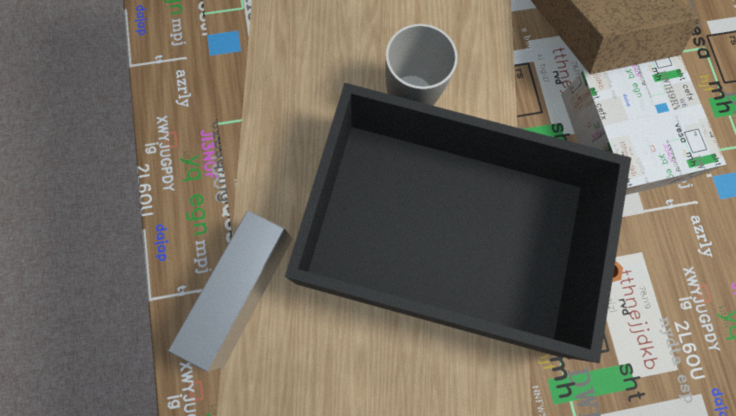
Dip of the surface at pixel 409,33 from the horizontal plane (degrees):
88°
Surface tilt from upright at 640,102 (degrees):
90°
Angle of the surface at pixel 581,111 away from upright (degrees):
0°
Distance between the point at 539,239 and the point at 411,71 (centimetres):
19.4 centimetres
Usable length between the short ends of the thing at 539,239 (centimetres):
21.6 centimetres
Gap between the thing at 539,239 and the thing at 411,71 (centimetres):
1.1 centimetres
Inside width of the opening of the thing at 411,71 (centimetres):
5.4 centimetres
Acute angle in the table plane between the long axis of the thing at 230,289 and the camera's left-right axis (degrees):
64°
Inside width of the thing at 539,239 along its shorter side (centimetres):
14.3 centimetres
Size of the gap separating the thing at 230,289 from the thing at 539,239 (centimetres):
1.5 centimetres
